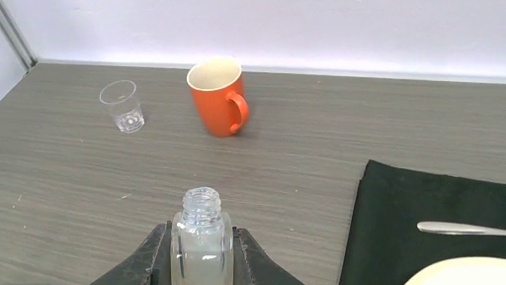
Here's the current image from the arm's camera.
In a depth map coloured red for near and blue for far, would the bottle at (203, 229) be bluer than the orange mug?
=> No.
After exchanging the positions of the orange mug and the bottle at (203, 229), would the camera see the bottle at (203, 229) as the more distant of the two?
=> Yes.
